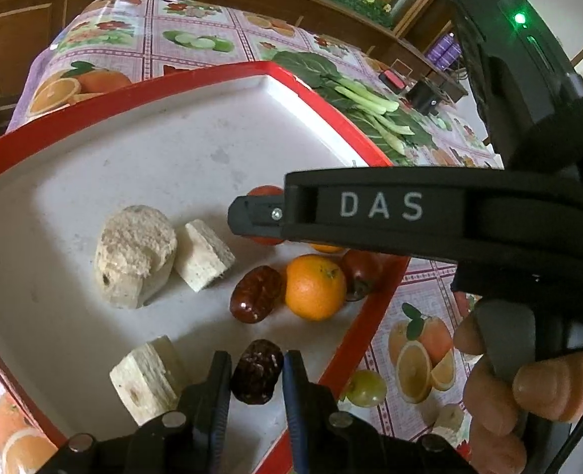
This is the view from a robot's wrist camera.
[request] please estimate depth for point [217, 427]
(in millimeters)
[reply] 71 millimeters.
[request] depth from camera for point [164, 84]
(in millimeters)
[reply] I'd estimate 183 millimeters.
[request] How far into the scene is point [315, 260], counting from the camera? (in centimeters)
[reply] I'd say 15.9 centimeters.
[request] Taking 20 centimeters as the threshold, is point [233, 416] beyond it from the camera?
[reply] no
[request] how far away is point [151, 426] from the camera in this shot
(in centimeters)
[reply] Estimated at 6.4 centimeters.
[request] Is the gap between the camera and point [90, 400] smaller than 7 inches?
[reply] yes
